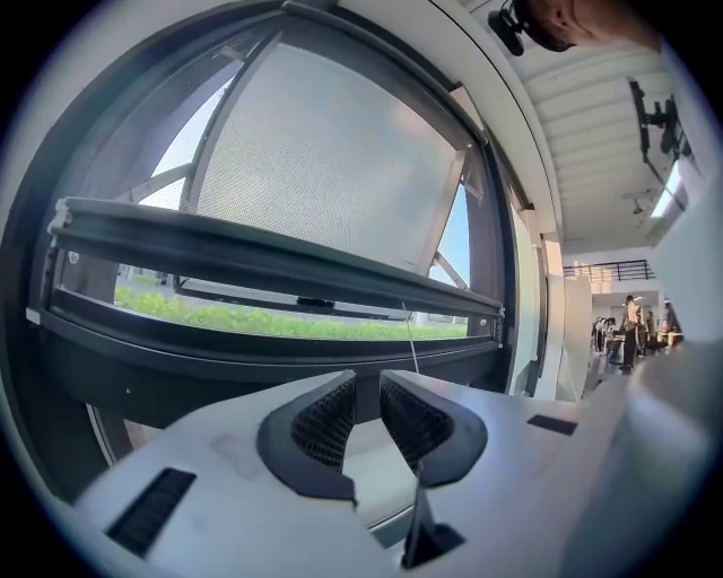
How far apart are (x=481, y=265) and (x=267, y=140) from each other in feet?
2.33

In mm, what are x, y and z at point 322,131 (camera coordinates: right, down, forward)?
(-116, -427, 359)

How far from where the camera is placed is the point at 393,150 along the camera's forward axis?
46.7 cm

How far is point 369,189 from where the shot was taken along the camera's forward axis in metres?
0.48

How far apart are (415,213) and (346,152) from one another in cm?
31.6

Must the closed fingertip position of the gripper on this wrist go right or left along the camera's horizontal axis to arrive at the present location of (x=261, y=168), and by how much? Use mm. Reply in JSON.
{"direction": "left", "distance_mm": 265}

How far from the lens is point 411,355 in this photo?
0.701ft

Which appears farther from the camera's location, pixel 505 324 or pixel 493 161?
pixel 493 161

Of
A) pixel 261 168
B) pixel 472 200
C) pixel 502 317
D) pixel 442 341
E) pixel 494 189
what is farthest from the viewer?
pixel 472 200

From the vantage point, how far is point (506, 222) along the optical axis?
1.408ft

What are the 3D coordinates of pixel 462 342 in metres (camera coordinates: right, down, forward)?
(0.187, 0.106, 0.295)

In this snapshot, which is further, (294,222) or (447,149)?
(447,149)

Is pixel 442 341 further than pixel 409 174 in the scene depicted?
No

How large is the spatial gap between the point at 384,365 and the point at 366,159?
0.55 metres

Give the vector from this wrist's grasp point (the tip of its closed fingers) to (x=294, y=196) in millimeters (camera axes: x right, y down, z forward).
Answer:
(-194, -293, 288)

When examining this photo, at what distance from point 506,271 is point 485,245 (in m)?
0.11

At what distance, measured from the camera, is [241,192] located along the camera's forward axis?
33.2 cm

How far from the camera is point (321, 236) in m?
0.47

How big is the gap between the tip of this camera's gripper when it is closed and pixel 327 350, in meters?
0.07

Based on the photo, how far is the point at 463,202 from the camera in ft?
1.86

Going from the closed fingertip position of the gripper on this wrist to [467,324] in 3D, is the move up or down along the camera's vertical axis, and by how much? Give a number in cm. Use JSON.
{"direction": "down", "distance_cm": 6.5}

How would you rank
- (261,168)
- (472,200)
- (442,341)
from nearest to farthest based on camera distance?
(442,341)
(261,168)
(472,200)

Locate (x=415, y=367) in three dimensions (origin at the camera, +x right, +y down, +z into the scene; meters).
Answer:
(0.065, 0.105, 0.208)

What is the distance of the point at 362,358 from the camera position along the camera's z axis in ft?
0.58

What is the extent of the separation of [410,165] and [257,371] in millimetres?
683

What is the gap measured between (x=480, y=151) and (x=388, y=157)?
396mm

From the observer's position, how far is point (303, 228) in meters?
0.44
